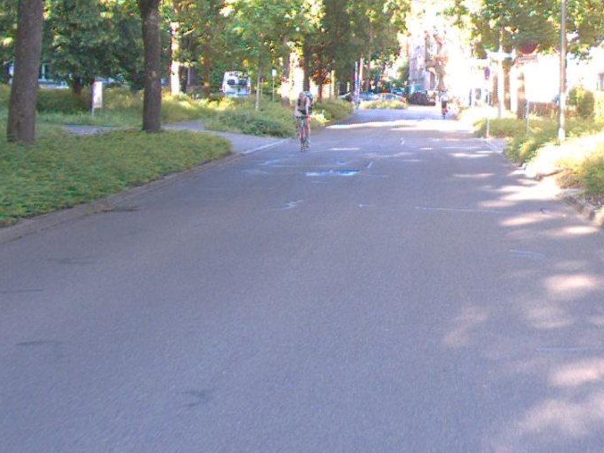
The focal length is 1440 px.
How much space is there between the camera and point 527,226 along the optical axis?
16819mm

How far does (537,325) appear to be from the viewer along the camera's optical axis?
9595 mm

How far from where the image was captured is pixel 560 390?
753 centimetres

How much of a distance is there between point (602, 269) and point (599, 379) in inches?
205

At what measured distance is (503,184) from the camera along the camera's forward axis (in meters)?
24.9

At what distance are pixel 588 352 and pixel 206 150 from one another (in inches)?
962

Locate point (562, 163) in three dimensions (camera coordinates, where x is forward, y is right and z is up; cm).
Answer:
(2806, 512, 116)

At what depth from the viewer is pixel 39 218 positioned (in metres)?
18.0

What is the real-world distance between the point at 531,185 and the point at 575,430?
60.9 feet

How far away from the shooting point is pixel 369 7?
73.7 metres

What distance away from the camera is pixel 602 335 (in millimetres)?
9159

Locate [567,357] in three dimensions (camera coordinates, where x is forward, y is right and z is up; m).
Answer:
(8.48, 1.57, -0.74)

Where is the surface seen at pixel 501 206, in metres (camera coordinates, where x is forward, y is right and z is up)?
(20.11, 2.79, 0.25)

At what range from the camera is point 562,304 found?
10745 mm

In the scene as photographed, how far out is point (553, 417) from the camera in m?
6.88
